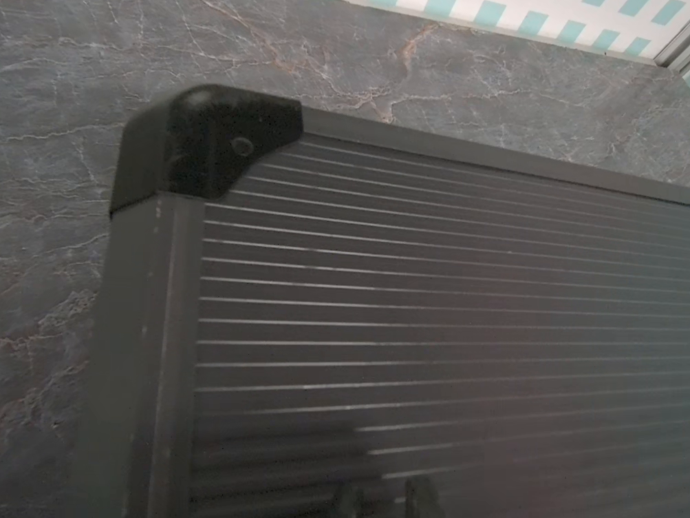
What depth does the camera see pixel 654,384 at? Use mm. About 149 mm.
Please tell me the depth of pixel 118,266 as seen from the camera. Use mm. Around 114 mm.
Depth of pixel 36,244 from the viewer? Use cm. About 20.3 cm.
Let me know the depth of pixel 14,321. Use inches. It's roughly 7.4 in from the lens.
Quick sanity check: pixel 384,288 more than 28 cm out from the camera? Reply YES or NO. NO
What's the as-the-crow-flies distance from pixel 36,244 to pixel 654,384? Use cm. I'd say 24.3 cm.
